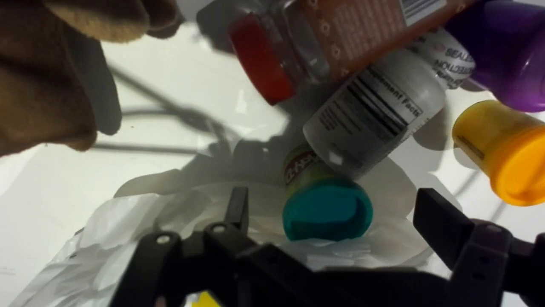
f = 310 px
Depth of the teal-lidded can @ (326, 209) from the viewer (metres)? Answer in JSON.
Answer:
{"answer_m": 0.171}
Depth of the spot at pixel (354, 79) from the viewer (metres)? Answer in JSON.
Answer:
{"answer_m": 0.160}
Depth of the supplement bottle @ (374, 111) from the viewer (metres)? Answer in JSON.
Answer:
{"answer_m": 0.151}
